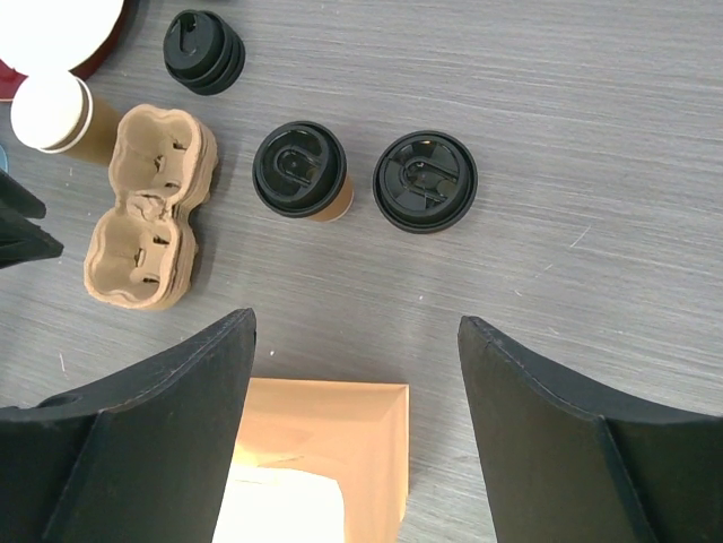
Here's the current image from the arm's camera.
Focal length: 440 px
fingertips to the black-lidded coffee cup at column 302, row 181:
263 millimetres
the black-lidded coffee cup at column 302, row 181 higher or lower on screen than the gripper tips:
higher
